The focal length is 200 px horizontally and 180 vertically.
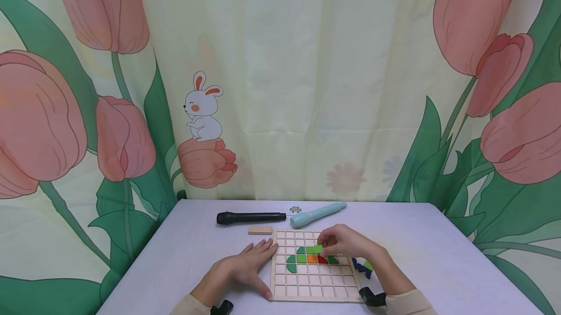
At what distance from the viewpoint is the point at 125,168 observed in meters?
0.607

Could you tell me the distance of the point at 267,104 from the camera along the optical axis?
0.630m

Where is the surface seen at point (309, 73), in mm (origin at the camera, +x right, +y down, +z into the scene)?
(92, -267, 588)

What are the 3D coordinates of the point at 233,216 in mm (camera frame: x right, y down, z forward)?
(-149, 221, 697)

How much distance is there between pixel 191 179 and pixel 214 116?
0.939ft

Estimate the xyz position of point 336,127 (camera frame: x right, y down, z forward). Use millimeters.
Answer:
(193, -113, 678)

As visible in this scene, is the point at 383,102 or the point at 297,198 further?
the point at 297,198

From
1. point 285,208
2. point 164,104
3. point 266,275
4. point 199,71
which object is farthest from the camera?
point 285,208

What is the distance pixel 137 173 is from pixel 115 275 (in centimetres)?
30.3

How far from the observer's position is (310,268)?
552 millimetres

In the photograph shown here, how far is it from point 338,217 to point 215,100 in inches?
23.86

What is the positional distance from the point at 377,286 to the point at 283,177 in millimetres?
449

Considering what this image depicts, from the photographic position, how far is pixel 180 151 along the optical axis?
2.355ft

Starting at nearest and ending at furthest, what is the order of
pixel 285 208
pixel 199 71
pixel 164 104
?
pixel 199 71 < pixel 164 104 < pixel 285 208

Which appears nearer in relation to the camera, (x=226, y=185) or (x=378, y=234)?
(x=378, y=234)

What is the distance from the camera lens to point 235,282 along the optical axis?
50.4 cm

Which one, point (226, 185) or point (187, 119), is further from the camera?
point (226, 185)

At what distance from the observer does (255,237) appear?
2.118 feet

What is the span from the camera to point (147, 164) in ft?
2.164

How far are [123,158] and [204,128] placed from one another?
0.253 m

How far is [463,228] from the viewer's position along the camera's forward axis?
0.679m

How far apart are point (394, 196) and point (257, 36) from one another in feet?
2.555

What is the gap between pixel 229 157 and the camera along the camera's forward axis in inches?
30.26
